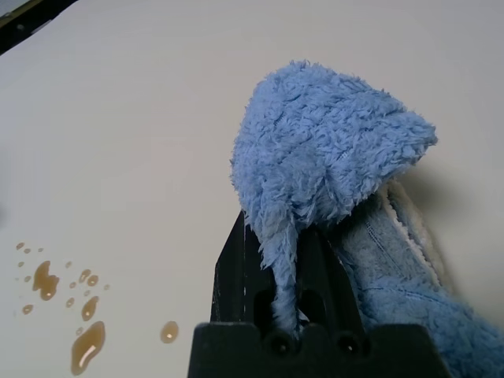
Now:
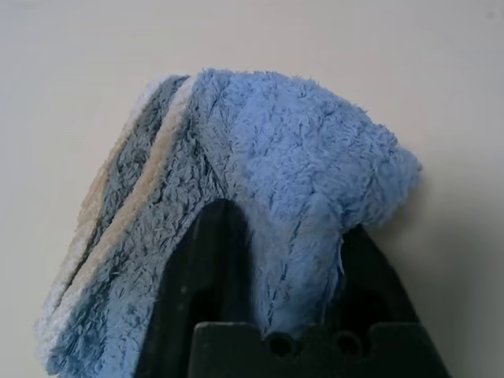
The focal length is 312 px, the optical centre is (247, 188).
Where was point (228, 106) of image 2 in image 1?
moved
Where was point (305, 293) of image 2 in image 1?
moved
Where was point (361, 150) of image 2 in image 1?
moved
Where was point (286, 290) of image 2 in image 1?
moved
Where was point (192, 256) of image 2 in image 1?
on the gripper
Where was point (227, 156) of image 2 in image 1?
moved
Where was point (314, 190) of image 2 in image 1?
moved
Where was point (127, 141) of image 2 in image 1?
moved
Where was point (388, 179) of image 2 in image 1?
moved
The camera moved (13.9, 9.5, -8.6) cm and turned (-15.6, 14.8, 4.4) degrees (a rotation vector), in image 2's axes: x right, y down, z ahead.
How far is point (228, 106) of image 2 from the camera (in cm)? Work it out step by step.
Match in image 1: it moved, so can't triangulate
Depth ≈ 10.1 cm
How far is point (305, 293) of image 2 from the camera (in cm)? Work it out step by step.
Match in image 1: it moved, so can't triangulate
Depth ≈ 7.9 cm
